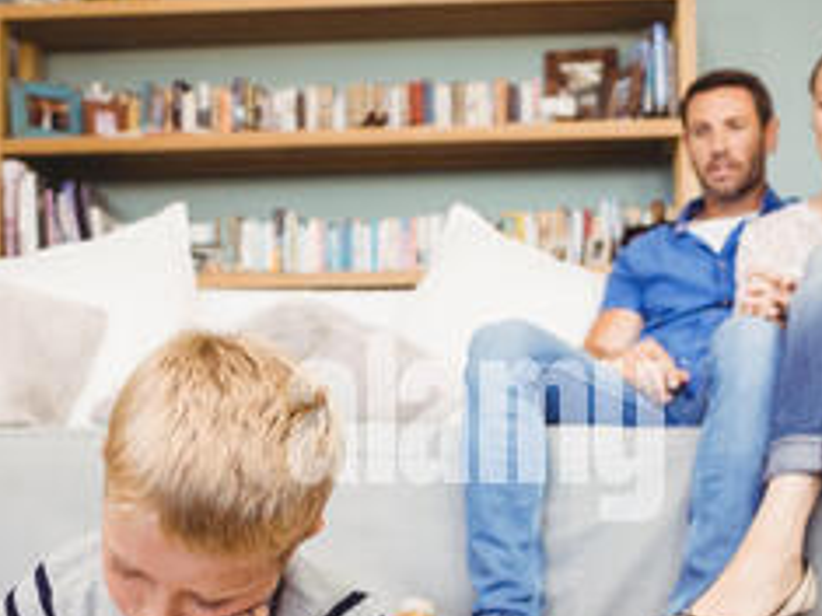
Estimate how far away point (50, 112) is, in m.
3.611
